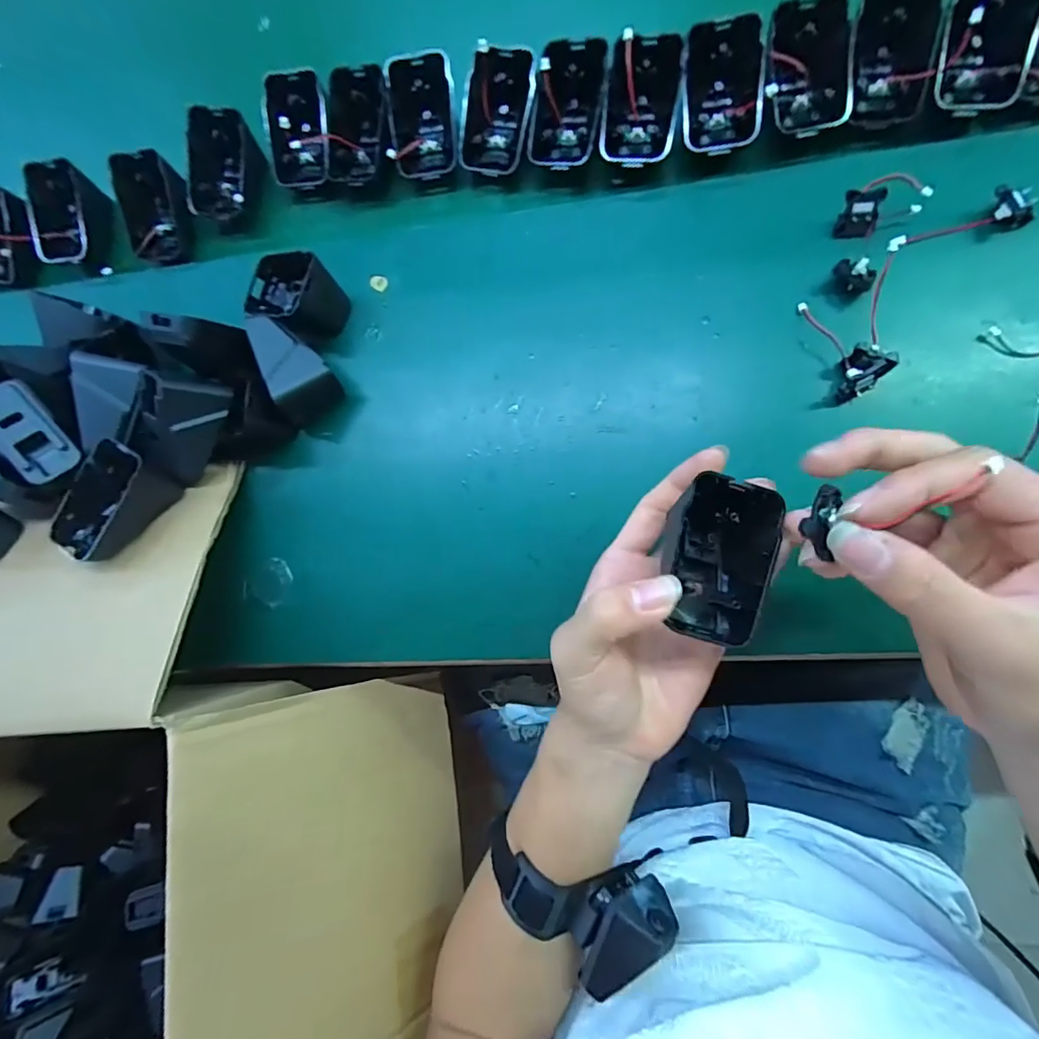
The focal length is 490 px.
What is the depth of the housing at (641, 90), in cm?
31.6
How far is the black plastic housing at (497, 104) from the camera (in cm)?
33.0
